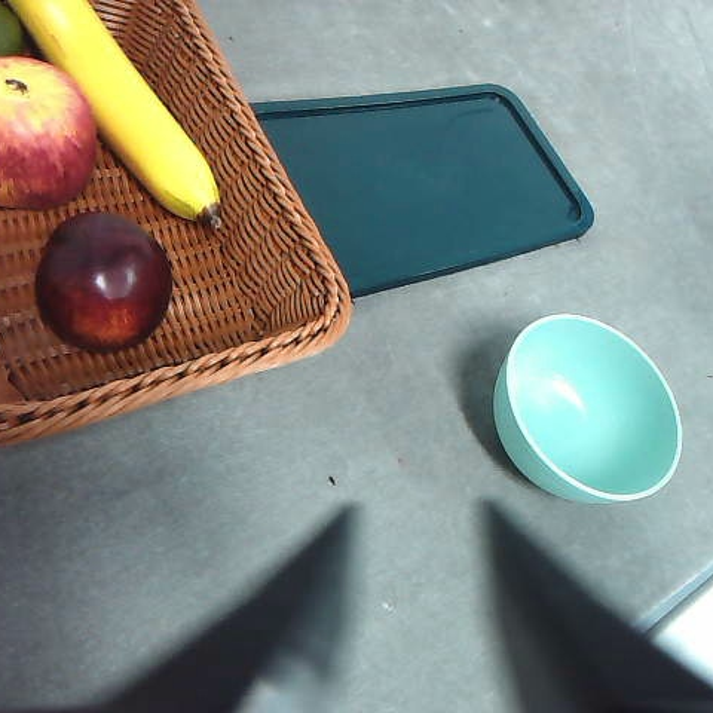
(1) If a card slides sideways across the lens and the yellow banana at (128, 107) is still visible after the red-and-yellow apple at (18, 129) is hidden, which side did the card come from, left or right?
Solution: Left
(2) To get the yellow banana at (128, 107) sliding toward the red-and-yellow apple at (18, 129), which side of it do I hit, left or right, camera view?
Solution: Right
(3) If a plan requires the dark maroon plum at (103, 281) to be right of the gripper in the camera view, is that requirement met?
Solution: No
